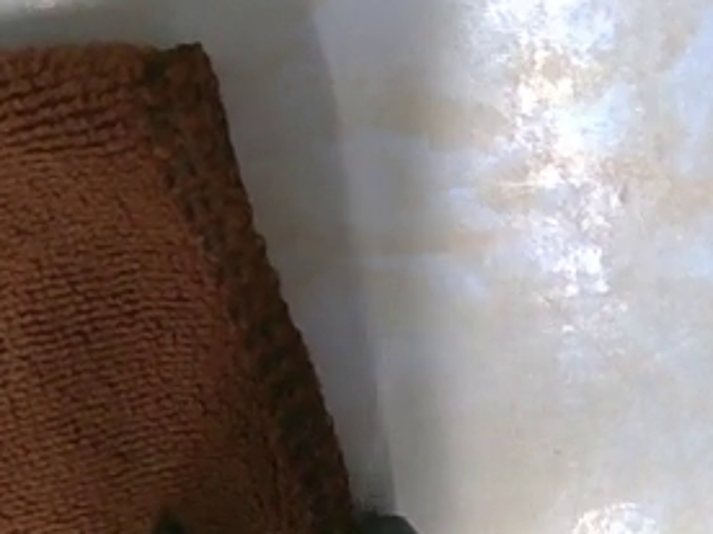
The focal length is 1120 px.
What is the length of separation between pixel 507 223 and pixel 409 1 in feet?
0.09

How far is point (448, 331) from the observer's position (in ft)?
0.44

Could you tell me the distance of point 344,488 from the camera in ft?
0.47

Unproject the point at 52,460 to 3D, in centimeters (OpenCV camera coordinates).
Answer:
(-3.8, 2.4, 13.7)

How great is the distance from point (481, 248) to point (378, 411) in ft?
0.08

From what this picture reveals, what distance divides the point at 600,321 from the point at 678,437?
0.84 inches

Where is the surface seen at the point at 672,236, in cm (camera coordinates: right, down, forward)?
(3.6, -0.3, 13.1)

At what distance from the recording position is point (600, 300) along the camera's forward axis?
134 millimetres

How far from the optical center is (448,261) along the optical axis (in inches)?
5.17

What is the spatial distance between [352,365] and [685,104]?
0.05 meters

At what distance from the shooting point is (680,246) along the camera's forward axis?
132 mm

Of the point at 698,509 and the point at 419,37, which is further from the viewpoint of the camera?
the point at 698,509

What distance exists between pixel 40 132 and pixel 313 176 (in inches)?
1.18

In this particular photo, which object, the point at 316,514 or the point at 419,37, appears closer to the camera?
the point at 419,37

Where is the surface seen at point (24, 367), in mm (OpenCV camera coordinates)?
(-40, 12, 132)

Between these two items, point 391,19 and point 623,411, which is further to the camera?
point 623,411

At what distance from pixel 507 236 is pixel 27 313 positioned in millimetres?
56

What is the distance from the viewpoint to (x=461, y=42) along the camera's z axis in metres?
0.12

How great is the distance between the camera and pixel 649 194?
12.9 centimetres

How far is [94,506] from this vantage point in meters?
0.14

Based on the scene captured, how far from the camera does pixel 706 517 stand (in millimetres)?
150
